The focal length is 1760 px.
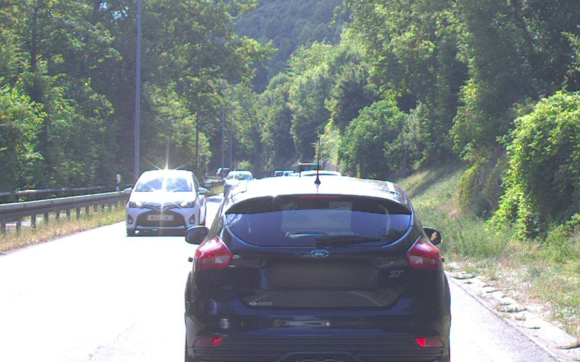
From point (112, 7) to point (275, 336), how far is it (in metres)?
69.1

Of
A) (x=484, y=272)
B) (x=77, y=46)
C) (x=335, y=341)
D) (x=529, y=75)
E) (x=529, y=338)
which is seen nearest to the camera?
(x=335, y=341)

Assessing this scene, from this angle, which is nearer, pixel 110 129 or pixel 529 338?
pixel 529 338

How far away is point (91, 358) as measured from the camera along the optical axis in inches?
564

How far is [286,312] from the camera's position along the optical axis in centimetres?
1106

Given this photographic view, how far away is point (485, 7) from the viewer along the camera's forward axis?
48.7 m

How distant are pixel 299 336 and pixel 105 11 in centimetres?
6894

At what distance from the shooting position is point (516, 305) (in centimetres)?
1966

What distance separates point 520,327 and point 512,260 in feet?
35.9

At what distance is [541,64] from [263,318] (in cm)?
3881

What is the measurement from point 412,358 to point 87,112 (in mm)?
60324

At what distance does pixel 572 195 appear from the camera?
31506 millimetres

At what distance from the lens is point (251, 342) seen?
11.0 m

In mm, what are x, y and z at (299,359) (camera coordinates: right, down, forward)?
(57, 1109, 11025)

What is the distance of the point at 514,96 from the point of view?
1901 inches

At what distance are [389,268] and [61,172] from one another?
51082 millimetres

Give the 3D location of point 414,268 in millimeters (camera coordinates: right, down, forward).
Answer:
(780, 549, 11080)

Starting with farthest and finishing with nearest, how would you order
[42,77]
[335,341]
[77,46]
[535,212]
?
[77,46] > [42,77] > [535,212] > [335,341]

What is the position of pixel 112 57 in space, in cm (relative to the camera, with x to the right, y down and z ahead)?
(-766, -529, 7653)

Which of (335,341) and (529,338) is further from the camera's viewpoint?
(529,338)

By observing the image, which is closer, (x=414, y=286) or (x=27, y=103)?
(x=414, y=286)

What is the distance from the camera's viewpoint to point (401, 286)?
11.1m

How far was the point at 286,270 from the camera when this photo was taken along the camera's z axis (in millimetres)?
11116
